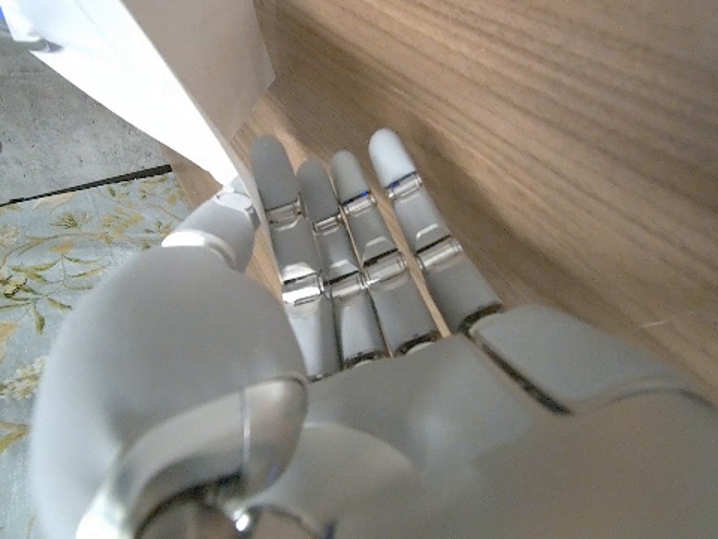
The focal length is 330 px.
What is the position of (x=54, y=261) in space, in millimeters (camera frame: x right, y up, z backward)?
(-590, 15, -582)

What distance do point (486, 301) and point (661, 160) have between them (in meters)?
0.084

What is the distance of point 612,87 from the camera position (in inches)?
5.31

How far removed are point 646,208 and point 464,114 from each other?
3.38 inches

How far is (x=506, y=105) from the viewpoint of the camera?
0.537ft

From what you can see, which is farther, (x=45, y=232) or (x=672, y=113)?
(x=45, y=232)

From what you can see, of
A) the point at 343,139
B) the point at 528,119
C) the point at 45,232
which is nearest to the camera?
the point at 528,119

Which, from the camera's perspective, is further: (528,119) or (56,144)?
(56,144)

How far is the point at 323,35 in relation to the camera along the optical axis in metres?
0.245

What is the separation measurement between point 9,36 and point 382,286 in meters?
0.223

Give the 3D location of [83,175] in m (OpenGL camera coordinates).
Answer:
(-0.707, 0.220, -0.781)

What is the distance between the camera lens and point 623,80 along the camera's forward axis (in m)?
0.132

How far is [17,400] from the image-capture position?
409mm

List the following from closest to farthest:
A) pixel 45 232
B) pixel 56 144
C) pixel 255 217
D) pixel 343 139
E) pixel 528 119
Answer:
1. pixel 255 217
2. pixel 528 119
3. pixel 343 139
4. pixel 45 232
5. pixel 56 144

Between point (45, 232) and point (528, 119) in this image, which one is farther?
point (45, 232)

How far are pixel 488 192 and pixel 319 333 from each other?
12.1 centimetres

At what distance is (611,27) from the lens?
131 mm

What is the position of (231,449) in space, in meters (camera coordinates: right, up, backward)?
(-0.017, -0.022, -0.042)

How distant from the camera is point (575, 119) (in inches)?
5.74

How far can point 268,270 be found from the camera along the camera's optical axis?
450 mm

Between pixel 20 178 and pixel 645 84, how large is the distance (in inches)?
42.97

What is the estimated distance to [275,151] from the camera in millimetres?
128

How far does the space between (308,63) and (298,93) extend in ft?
0.089
